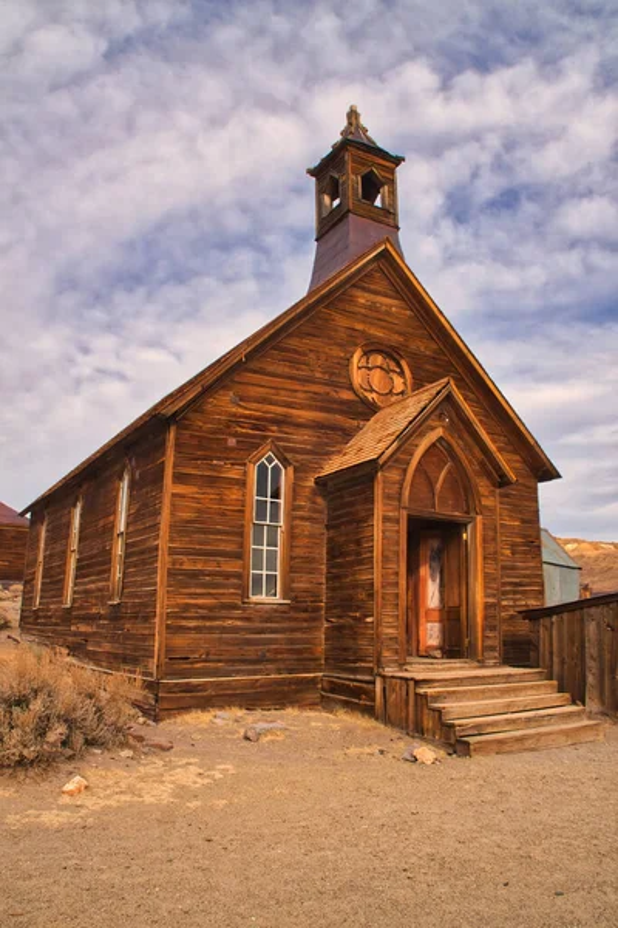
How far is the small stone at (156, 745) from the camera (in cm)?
917.2
